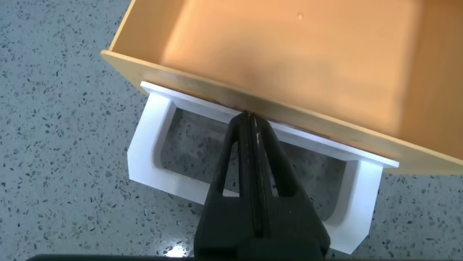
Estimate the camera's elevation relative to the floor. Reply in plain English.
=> The camera is at 0.178 m.
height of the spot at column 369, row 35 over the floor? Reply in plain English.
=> It's 0.018 m up.
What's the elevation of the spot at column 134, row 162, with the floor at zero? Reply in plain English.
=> It's 0.036 m up.
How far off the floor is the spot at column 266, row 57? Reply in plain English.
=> Its height is 0.023 m.
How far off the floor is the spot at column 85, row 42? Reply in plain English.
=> Its height is 0.000 m.
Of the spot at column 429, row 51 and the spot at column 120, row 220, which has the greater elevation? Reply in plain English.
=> The spot at column 429, row 51 is higher.
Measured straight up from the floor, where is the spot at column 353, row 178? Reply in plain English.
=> It's 0.036 m up.
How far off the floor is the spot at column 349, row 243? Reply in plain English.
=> It's 0.038 m up.
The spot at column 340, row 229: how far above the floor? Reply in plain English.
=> It's 0.038 m up.
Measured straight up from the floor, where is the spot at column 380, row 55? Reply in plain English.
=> Its height is 0.019 m.
